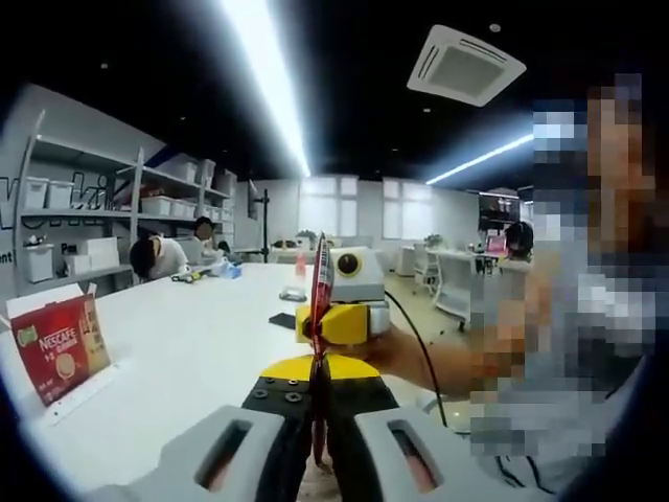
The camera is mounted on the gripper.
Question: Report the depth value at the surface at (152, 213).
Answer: I'd estimate 80.9 inches.

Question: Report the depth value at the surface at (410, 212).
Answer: I'd estimate 195.9 inches.

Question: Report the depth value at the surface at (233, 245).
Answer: I'd estimate 183.0 inches.

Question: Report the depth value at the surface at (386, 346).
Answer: I'd estimate 9.6 inches.

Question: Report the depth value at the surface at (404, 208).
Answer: I'd estimate 196.5 inches.

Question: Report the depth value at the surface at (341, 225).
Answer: I'd estimate 200.3 inches.

